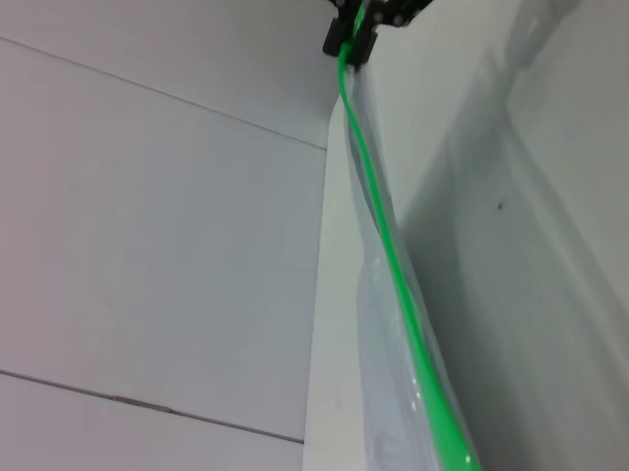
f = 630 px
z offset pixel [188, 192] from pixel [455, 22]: 19.4 cm
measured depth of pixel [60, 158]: 64.1 cm
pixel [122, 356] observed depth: 53.5 cm
